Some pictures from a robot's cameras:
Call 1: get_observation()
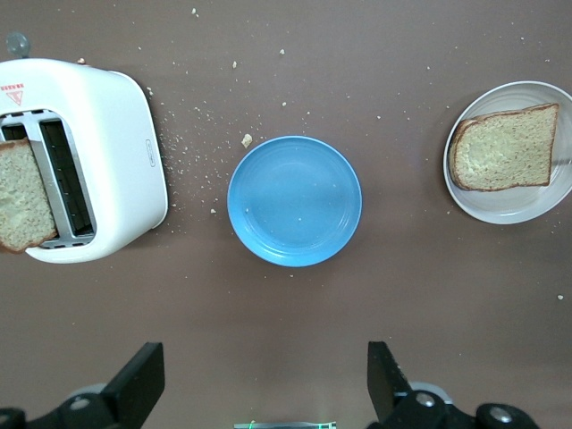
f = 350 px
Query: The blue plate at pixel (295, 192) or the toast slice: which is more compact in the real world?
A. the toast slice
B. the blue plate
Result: A.
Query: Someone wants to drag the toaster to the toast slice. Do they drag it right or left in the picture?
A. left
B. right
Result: B.
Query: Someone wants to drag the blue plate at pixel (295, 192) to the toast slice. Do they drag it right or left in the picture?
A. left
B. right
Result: B.
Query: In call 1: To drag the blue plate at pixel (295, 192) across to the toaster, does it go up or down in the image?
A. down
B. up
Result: B.
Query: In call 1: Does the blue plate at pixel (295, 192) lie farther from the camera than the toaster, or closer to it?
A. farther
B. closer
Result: A.
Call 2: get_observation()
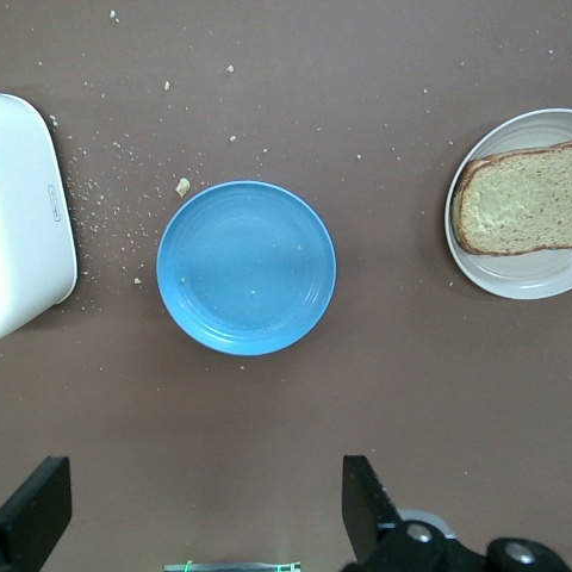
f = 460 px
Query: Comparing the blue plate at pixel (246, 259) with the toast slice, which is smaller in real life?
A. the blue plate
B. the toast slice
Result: B.
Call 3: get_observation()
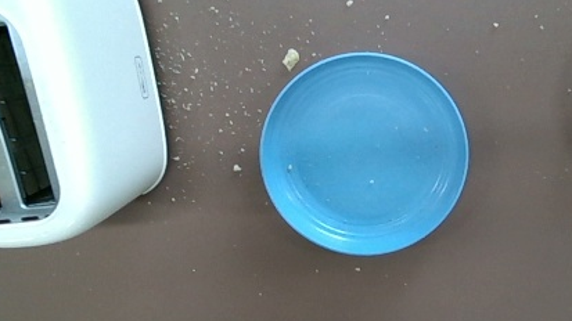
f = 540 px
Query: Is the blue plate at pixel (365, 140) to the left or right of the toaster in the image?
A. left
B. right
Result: B.
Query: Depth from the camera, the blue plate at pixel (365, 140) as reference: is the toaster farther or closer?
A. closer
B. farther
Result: A.
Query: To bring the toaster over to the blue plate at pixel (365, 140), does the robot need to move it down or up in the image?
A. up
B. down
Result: B.
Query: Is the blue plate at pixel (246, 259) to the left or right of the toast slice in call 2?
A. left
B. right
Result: A.
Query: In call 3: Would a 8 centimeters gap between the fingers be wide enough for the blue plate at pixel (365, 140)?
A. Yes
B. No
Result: B.
